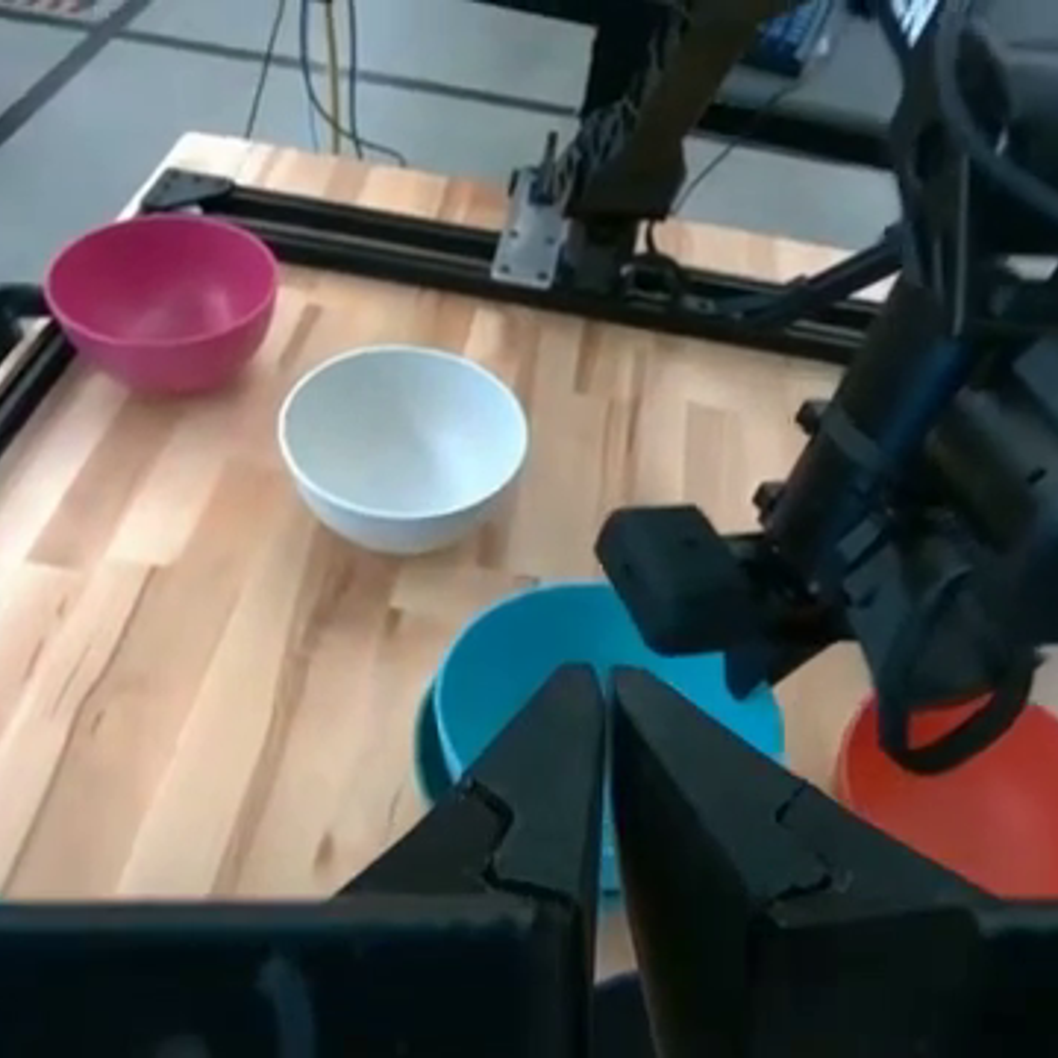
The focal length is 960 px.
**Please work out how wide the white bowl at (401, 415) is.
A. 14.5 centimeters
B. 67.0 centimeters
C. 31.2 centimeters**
A

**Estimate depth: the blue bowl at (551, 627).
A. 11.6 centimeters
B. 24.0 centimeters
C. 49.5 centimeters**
C

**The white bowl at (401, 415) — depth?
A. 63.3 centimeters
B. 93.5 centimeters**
A

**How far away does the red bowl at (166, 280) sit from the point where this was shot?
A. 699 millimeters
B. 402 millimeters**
A

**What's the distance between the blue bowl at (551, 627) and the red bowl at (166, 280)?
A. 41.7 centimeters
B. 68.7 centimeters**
A

